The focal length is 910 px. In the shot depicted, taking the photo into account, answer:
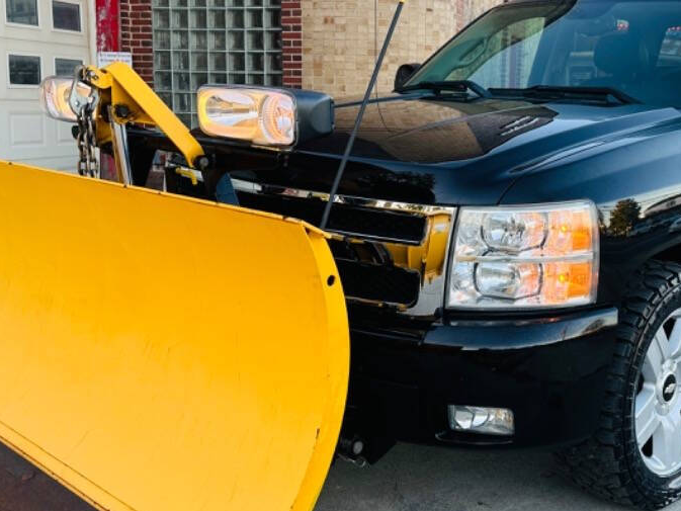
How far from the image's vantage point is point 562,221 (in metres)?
2.56

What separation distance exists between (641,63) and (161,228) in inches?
88.4

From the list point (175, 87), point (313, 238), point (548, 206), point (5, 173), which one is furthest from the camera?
point (175, 87)

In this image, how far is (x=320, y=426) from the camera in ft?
6.71

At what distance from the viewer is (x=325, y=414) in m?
2.05

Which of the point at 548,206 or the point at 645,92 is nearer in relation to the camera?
the point at 548,206

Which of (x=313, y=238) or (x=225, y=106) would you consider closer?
(x=313, y=238)

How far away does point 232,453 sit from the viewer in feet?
7.34

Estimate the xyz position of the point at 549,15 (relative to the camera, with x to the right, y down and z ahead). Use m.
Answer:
(1.00, -1.14, 4.25)

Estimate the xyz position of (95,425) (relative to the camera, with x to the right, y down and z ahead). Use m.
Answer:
(-0.67, 0.47, 2.59)

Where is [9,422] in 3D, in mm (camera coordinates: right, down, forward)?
(-980, 495, 2818)

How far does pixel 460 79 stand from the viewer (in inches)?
163

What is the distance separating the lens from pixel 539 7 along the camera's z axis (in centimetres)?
439

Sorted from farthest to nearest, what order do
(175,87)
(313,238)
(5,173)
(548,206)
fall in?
(175,87), (5,173), (548,206), (313,238)

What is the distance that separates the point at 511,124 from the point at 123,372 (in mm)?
1477

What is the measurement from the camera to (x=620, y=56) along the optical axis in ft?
12.4

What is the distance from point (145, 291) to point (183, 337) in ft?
0.69

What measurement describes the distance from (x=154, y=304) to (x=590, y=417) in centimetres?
132

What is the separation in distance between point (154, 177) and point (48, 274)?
119 centimetres

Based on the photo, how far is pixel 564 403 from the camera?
8.61 feet

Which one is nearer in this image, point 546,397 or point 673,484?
point 546,397

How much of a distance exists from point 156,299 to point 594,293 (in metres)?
1.25

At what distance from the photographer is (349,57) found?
9452 mm
